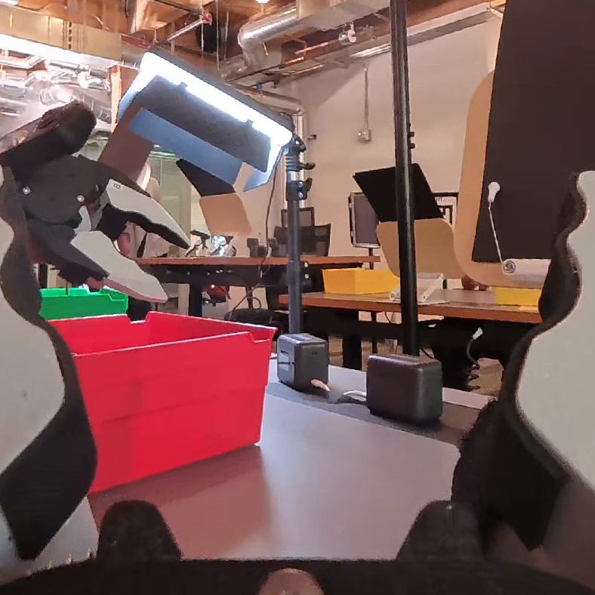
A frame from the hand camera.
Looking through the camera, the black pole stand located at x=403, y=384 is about 0.654 meters away.
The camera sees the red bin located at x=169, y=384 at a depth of 0.493 meters.
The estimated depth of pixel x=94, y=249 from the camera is 0.488 meters.
